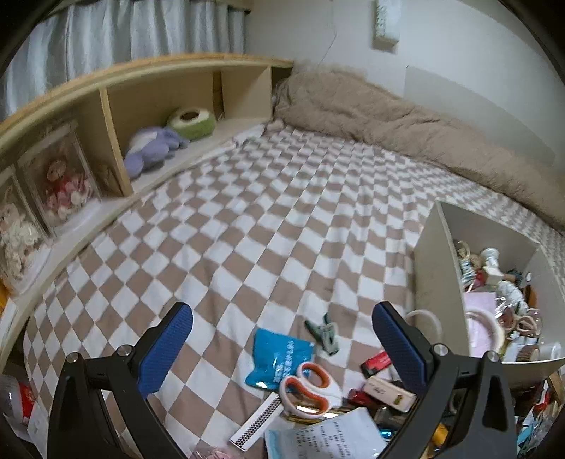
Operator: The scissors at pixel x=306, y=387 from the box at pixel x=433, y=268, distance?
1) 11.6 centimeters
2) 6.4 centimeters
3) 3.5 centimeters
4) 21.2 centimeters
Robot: 4) 21.2 centimeters
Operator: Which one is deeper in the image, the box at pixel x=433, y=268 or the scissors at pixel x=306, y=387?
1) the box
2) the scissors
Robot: 1) the box
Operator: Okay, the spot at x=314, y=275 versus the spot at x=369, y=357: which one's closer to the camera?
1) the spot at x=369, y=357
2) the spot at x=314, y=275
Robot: 1) the spot at x=369, y=357
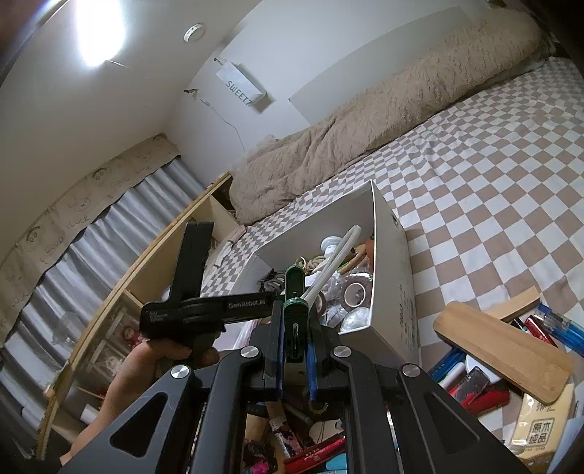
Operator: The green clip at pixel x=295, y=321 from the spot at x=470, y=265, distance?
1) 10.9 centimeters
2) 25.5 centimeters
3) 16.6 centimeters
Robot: 2) 25.5 centimeters
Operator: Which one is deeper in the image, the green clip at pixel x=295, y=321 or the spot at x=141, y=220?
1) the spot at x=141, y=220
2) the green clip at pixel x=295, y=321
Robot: 1) the spot at x=141, y=220
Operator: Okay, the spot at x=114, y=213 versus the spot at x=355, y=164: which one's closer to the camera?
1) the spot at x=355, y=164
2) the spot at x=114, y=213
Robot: 1) the spot at x=355, y=164
